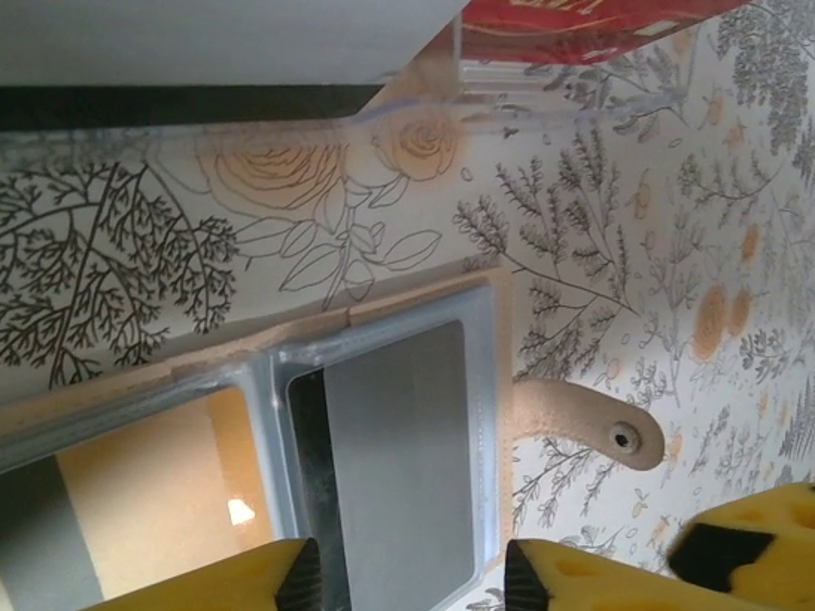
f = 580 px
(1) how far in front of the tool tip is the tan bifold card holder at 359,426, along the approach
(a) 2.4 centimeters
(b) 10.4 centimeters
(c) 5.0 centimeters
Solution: c
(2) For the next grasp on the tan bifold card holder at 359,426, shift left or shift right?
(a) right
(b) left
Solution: b
